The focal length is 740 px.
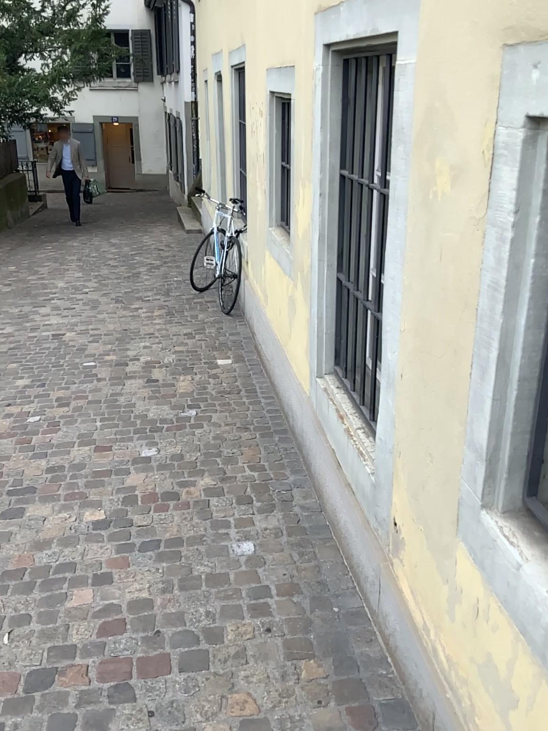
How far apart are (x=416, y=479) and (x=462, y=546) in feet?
0.98

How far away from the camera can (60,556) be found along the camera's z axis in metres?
2.82

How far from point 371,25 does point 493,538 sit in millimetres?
1463

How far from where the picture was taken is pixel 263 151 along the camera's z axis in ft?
15.8

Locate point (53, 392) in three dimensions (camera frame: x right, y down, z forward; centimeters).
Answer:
(-139, 17, 465)

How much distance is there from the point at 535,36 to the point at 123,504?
255 centimetres

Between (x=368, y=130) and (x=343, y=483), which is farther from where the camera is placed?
(x=343, y=483)

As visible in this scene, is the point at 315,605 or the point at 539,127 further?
the point at 315,605

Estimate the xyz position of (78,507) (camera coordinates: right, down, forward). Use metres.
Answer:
(-0.85, 0.62, 3.20)

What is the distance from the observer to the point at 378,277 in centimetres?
219

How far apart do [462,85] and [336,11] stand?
3.84ft

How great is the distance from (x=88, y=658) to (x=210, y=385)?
2569 mm

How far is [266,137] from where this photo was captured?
15.4 ft

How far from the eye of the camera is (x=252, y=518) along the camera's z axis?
3.06m

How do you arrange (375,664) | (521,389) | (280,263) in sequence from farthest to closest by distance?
1. (280,263)
2. (375,664)
3. (521,389)

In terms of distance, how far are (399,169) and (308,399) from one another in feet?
5.41

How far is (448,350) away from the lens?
1.70 metres

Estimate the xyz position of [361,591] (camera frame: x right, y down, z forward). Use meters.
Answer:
(0.30, 0.77, 2.53)

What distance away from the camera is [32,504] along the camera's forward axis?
3245 millimetres

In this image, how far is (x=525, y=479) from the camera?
155 cm

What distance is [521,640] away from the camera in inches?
54.3

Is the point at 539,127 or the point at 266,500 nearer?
the point at 539,127

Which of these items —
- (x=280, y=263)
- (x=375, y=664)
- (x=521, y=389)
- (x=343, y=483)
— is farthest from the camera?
(x=280, y=263)
